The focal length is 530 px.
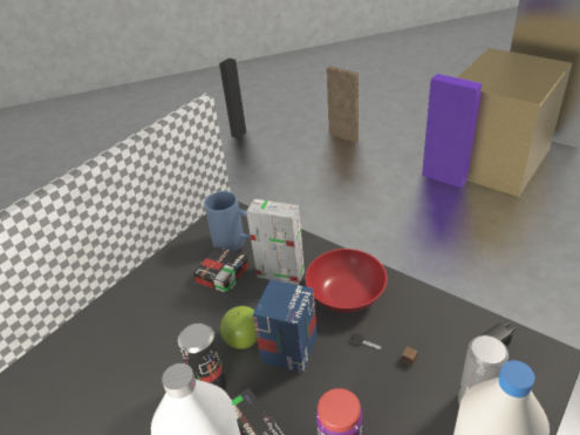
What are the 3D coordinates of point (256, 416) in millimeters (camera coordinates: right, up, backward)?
(-50, -292, -786)

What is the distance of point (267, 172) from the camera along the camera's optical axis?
2.912 meters

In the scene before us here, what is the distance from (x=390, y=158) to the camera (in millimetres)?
2924

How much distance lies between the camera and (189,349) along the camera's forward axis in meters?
0.772

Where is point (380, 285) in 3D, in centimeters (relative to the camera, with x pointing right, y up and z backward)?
(16.7, -12.6, -97.6)

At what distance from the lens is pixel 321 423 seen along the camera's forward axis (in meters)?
0.719

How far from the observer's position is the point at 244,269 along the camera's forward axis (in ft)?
3.495

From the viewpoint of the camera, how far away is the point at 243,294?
1.023 m

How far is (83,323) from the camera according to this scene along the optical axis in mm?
1002

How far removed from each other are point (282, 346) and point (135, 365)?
0.267 meters

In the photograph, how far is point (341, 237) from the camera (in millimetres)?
2460

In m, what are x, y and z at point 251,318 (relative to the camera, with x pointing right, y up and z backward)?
(-0.065, -0.170, -0.899)

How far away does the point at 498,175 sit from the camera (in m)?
2.578
